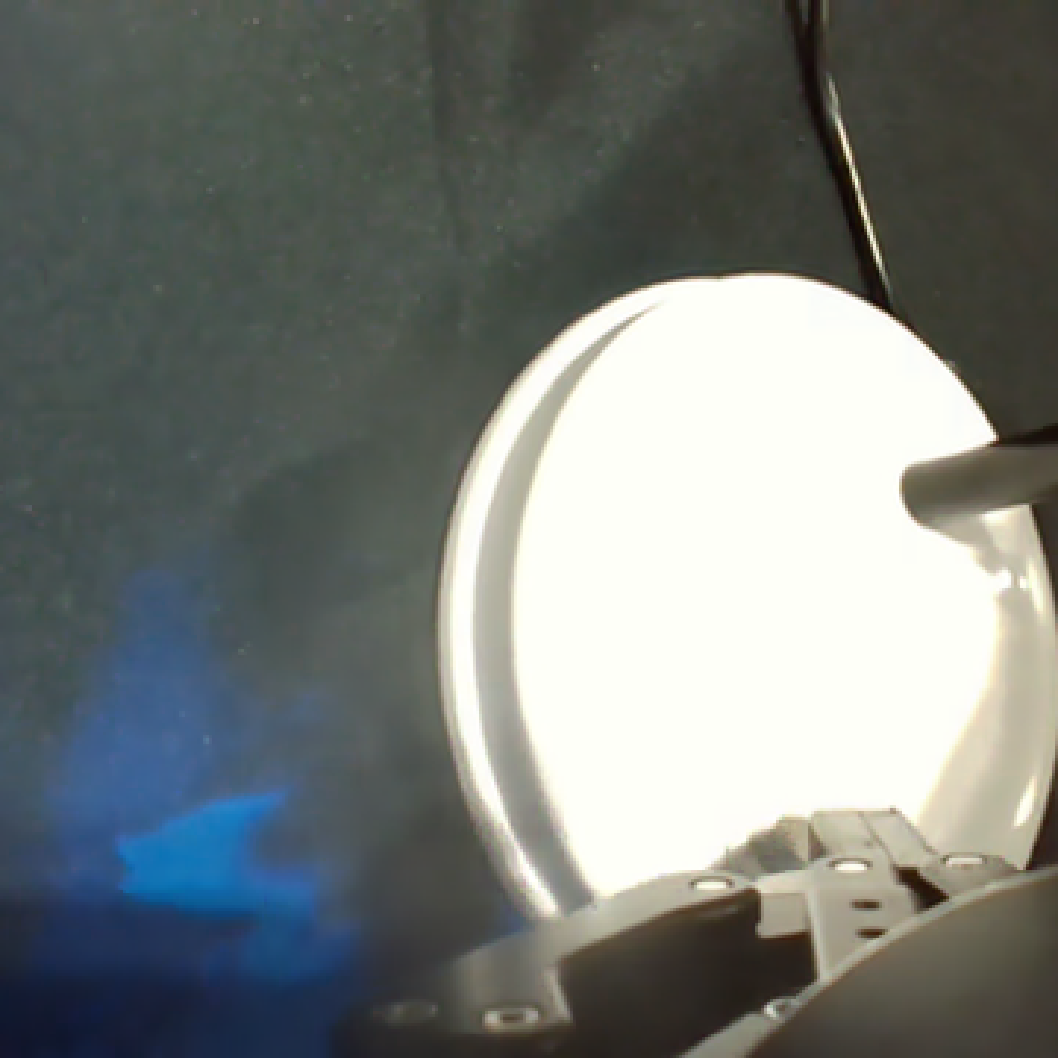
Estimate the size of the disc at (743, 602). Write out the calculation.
Physical size: about 9.8 cm
Edge pixels: (707, 281), (768, 824)
Size in pixels = sqrt((768 - 707)^2 + (824 - 281)^2) = 546 px
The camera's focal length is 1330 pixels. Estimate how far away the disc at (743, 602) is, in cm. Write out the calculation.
Depth = focal length * physical size / size in pixels = 1330 * 9.8 / 546 = 23.9 cm
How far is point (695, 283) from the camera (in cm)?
26.1
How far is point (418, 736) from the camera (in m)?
0.217
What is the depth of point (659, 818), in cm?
21.7
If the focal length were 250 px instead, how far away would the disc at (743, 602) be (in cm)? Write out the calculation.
Depth = focal length * physical size / size in pixels = 250 * 9.8 / 546 = 4.5 cm
